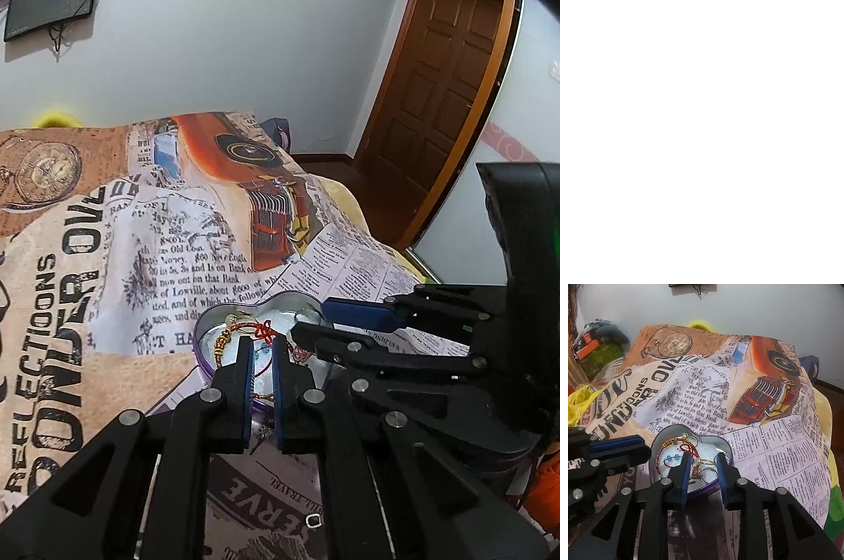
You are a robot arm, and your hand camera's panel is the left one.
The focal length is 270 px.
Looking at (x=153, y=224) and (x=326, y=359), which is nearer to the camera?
(x=326, y=359)

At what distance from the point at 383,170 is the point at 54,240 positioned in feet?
6.706

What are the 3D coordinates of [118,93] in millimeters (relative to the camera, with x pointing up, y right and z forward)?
(832, -702, 792)

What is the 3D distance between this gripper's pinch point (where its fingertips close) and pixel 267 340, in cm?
5.6

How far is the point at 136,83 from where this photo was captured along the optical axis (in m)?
0.811

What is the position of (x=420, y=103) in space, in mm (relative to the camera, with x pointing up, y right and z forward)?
(1177, 968, 1304)

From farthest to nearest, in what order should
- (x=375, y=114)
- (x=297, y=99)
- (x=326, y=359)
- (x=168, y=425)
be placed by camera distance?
(x=375, y=114), (x=297, y=99), (x=326, y=359), (x=168, y=425)

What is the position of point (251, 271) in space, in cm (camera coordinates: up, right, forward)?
(0.9, -2.8, 25.6)

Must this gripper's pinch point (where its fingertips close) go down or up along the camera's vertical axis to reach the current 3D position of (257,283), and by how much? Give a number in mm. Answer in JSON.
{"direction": "up", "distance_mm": 30}

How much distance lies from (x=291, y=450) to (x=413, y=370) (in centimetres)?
6.0

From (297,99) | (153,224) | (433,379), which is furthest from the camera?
(297,99)

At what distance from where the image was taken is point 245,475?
0.434 ft

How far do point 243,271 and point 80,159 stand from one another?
1.187 feet

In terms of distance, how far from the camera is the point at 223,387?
8.4 cm

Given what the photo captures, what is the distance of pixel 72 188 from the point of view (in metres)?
0.301

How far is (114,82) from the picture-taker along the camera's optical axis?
74.0 cm

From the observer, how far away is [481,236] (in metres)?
0.880

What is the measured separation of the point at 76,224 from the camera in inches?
7.60

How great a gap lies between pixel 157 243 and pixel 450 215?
1185 millimetres

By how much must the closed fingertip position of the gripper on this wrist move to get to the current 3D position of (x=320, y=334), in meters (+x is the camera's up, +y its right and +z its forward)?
(0.004, 0.030, 0.014)

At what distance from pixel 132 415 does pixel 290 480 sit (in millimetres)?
123

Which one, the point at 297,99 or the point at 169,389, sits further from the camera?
the point at 297,99

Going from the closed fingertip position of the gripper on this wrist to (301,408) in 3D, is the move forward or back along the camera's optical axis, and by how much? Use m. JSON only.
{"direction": "back", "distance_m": 0.055}

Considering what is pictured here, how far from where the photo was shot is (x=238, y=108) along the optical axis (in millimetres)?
1226

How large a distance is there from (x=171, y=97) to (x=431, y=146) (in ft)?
5.186

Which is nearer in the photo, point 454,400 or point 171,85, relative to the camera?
point 454,400

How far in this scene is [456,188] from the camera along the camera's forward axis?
2.995 ft
